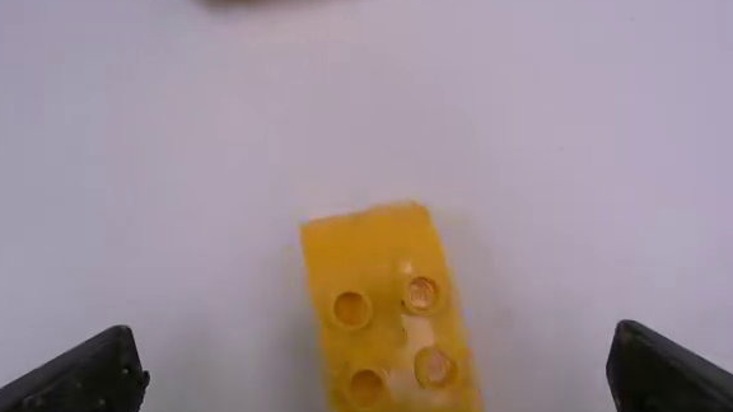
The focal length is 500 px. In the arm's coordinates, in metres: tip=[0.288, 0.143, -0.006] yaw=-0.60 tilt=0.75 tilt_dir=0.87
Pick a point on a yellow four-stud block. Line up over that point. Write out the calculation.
Yellow four-stud block: pixel (388, 240)
Spot straight below the gripper: (371, 351)
Error right in the picture: about 0.005 m
Error up in the picture: about 0.023 m
Picture right, in the arm's axes = (cos(yaw), sin(yaw)) = (cos(-0.60), sin(-0.60)) = (0.825, -0.565)
Picture up, in the arm's axes = (-sin(yaw), cos(yaw)) = (0.565, 0.825)
Move = error right * picture right + error up * picture up = 0.005 * (0.825, -0.565) + 0.023 * (0.565, 0.825) = (0.017, 0.016) m
New position = tip + move = (0.288, 0.143) + (0.017, 0.016) = (0.305, 0.159) m
Distance to move = sqrt(0.017^2 + 0.016^2) = 0.023 m
Lined up already (within 0.02 m)? 0.023 >= 0.02, so no
